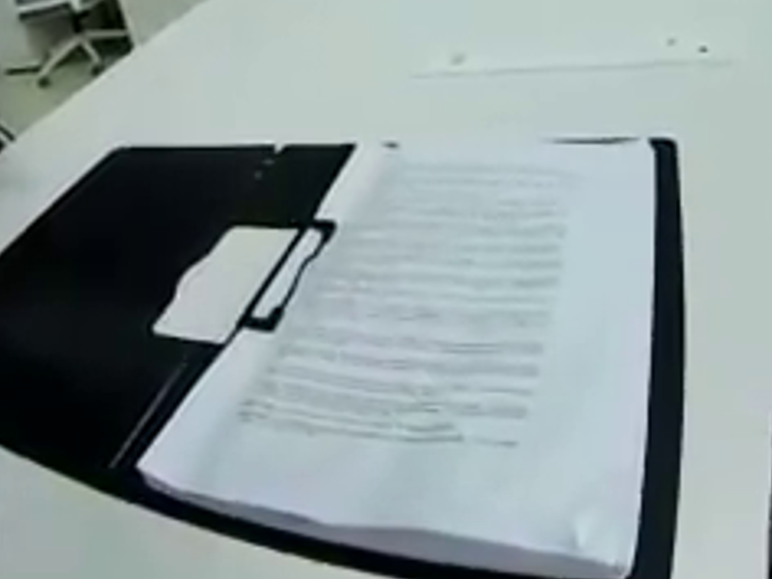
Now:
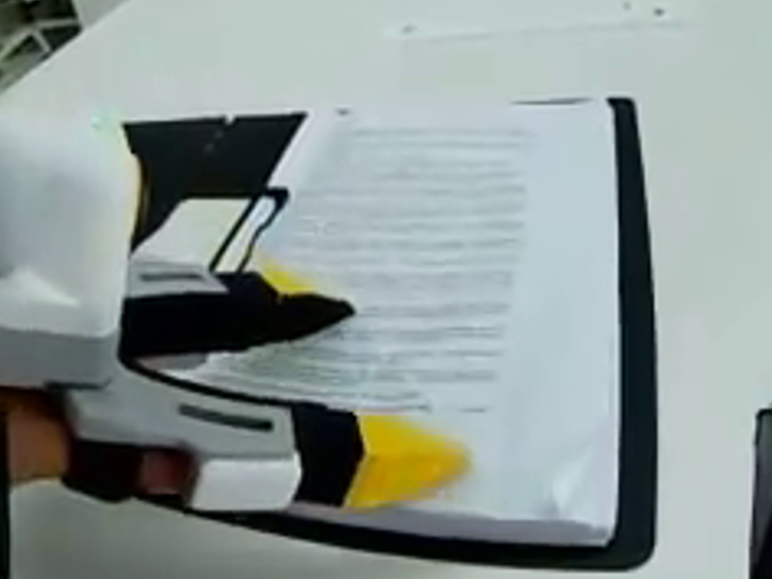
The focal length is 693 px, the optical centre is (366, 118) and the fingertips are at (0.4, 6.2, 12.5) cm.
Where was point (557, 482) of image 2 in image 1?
[579, 519]
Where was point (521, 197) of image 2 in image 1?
[561, 237]
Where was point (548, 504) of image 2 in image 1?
[570, 540]
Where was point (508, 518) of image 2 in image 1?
[532, 550]
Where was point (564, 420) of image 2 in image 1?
[591, 457]
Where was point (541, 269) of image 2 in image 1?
[577, 309]
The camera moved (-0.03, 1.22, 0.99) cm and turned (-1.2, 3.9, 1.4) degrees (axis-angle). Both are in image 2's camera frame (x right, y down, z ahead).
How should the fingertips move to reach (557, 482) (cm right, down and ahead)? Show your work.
Match in image 1: (579, 519)
Lens distortion: too large to triangulate
Estimated depth ~ 20.9 cm
Right of the camera ~ 6.6 cm
Down from the camera ~ 12.6 cm
From the fingertips = (right, down, depth) - fingertips = (6.6, 12.6, 20.9) - (0.4, 6.2, 12.5) = (6.2, 6.4, 8.4) cm
Would closing now pinch that exact spot? no
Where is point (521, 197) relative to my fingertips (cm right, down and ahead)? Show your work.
Match in image 1: (561, 237)
Lens distortion: too large to triangulate
Estimated depth ~ 35.7 cm
Right of the camera ~ 8.2 cm
Down from the camera ~ 4.2 cm
From the fingertips = (right, down, depth) - fingertips = (8.2, 4.2, 35.7) - (0.4, 6.2, 12.5) = (7.8, -2.0, 23.2) cm
Would closing now pinch that exact spot? no
